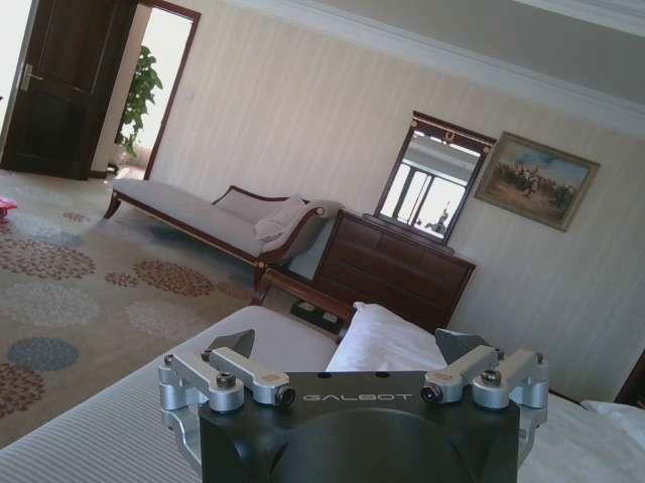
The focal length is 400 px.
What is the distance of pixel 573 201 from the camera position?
3.302 m

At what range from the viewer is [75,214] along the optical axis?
329.3 centimetres

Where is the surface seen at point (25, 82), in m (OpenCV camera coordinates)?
(-2.701, -1.495, 3.554)

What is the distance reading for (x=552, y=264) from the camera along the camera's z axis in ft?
11.106

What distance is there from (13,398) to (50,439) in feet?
2.658

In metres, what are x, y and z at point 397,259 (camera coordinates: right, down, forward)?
(0.585, 0.097, 3.204)

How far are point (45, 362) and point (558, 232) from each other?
3.623 meters

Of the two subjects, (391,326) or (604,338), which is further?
(604,338)

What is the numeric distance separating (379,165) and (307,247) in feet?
3.268

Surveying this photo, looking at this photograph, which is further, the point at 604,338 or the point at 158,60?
the point at 158,60

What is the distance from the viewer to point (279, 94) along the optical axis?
149.79 inches

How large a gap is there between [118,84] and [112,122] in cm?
44.2

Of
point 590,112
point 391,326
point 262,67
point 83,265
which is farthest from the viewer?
point 262,67

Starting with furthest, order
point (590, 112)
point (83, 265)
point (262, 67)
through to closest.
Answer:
point (262, 67) → point (590, 112) → point (83, 265)

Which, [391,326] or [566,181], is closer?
[391,326]

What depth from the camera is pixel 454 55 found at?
3.399 metres

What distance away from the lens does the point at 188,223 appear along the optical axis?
3.321 meters

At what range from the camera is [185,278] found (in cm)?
292.2

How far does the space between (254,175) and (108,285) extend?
1915 millimetres

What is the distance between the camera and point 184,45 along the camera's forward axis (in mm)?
3971

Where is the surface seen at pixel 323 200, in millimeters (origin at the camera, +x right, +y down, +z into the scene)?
(-14, -364, 3117)

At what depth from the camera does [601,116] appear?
3.210 meters

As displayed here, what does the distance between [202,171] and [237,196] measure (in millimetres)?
520
